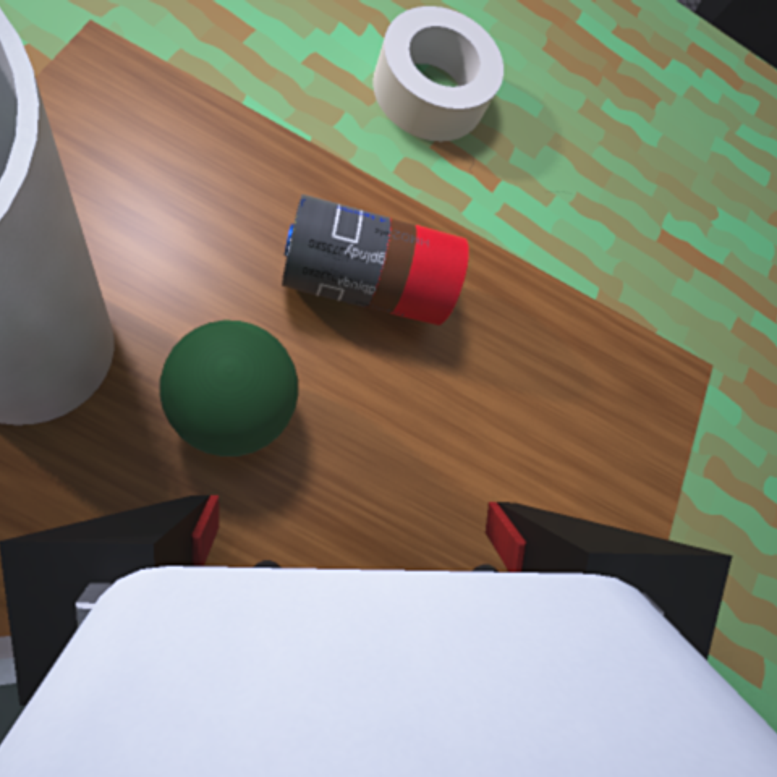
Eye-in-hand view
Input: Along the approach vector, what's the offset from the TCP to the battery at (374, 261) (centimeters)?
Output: 5.8
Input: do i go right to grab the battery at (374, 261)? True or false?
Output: True.
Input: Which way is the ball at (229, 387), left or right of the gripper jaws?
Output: left
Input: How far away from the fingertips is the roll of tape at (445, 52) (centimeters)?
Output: 21.6
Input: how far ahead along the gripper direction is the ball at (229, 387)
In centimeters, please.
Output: 1.9
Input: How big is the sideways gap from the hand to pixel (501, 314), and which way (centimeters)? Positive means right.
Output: 6.6
